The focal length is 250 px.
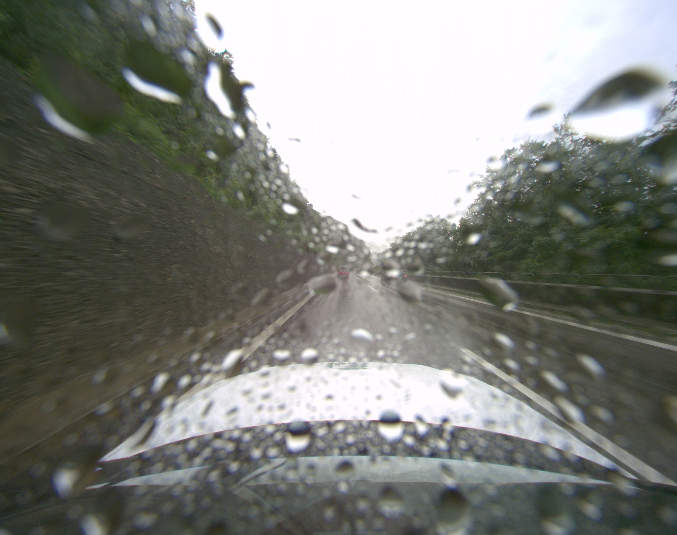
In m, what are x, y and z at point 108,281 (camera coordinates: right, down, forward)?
(-3.58, 0.24, 3.87)

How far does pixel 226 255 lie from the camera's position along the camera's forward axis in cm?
825

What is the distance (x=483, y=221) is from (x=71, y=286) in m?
43.4

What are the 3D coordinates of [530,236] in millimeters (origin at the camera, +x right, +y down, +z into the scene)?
(20315, -3128, 27556)

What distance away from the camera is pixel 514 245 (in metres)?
32.1

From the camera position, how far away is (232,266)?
27.7 feet

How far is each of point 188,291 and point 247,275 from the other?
3785 millimetres

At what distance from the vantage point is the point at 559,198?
23.7 metres

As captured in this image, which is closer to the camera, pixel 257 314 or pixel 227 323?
pixel 227 323

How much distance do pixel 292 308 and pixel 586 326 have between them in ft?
28.6

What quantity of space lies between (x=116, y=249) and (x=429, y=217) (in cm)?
6683

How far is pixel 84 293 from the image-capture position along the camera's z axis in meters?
3.47

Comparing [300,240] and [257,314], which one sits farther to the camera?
[300,240]

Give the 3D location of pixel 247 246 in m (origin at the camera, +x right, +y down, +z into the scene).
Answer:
(-3.96, -0.79, 10.44)

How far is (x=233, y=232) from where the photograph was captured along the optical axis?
30.8 feet

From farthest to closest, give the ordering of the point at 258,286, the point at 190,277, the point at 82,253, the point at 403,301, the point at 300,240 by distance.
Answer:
1. the point at 300,240
2. the point at 403,301
3. the point at 258,286
4. the point at 190,277
5. the point at 82,253

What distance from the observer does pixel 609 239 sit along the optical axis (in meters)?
13.5

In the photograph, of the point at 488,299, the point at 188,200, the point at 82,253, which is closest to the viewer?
the point at 82,253

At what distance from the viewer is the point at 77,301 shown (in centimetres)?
334

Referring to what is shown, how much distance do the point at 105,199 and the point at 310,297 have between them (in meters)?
9.65

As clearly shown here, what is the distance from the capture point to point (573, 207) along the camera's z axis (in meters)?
22.9

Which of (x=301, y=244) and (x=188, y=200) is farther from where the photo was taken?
(x=301, y=244)

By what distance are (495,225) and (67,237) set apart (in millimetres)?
38291
